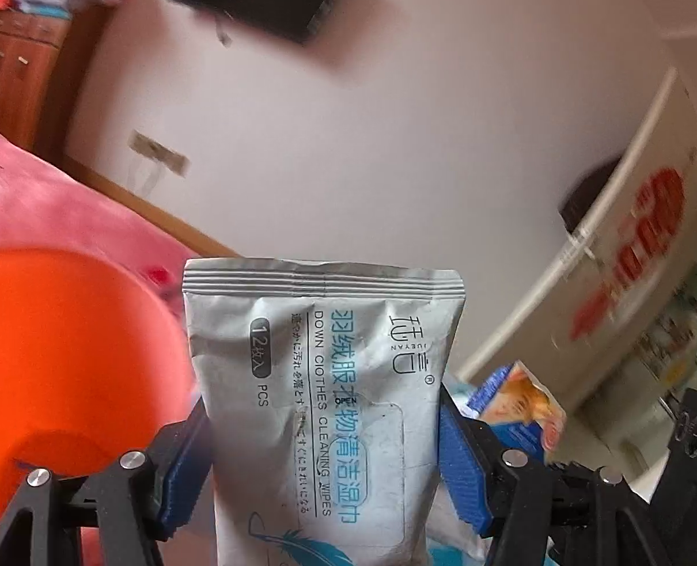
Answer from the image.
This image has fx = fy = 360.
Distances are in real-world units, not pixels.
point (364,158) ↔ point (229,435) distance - 141.8 cm
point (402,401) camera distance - 10.4 cm
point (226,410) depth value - 9.6 cm
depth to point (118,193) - 148.2 cm
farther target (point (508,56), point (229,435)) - point (508,56)
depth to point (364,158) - 139.3 cm
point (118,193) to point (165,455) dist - 186.9 cm
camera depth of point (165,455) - 7.1 cm
